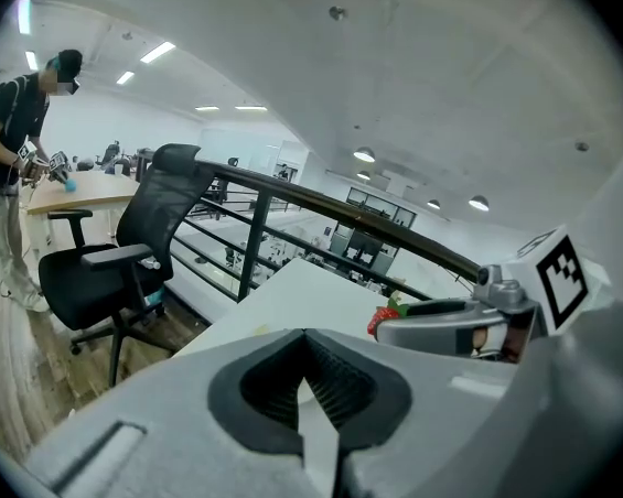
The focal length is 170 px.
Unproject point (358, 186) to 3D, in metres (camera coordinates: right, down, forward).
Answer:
(2.082, -2.719, 6.920)

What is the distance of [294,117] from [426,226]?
23.789 feet

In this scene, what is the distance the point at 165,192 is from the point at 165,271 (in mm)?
416

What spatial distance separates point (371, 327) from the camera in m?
0.143

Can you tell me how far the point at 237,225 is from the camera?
2.668 metres

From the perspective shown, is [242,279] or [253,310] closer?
[253,310]

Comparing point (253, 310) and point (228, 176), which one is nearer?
point (253, 310)

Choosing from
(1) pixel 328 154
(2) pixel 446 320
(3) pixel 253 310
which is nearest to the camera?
(2) pixel 446 320

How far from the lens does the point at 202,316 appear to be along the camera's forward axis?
941 mm

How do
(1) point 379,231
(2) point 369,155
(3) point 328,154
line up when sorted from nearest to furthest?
(1) point 379,231, (2) point 369,155, (3) point 328,154

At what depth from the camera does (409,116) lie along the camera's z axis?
287.6cm

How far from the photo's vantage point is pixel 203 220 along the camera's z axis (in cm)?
234.8

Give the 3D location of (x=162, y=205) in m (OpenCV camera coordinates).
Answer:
(-0.750, -0.224, 0.652)

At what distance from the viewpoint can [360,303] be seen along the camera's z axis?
0.494 m

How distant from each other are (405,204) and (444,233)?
2.390m

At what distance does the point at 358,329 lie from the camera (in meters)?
0.385

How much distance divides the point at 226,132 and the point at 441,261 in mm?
7357

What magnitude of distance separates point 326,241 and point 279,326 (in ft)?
25.088

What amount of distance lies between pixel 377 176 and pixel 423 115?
363.2 centimetres

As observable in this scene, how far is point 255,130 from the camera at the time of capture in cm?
496.4

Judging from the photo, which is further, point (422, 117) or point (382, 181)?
point (382, 181)

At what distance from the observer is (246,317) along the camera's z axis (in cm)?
29.7

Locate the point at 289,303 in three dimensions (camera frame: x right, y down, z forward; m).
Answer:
(-0.052, 0.131, 0.386)
